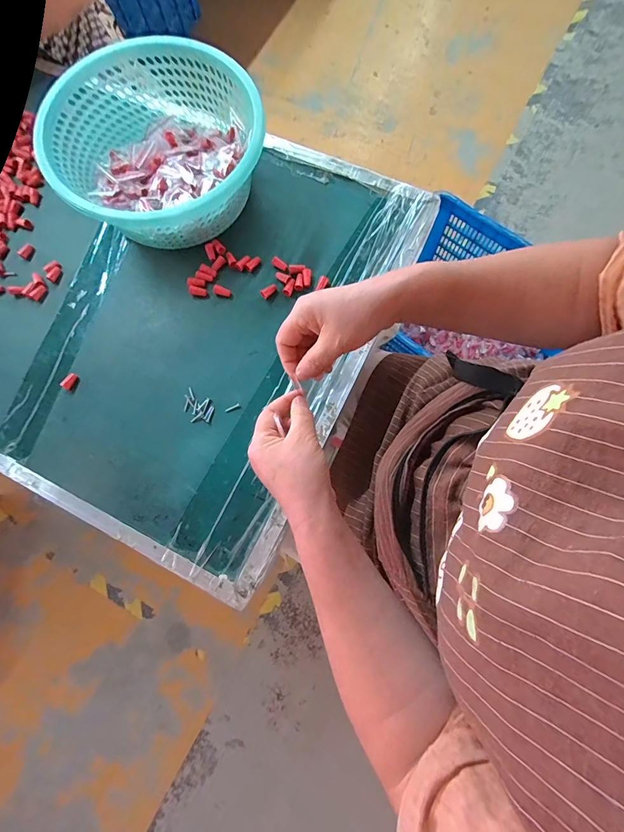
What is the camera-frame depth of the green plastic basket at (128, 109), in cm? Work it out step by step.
Edge pixels: (33, 142), (263, 142)
True span parallel to the image plane ~ 30.8 cm
Span in pixels = 263 - 33 = 230 px
Focal length ~ 360 px
Distance from the camera = focal length * true span / span in pixels = 360 * 30.8 / 230 = 48.2 cm
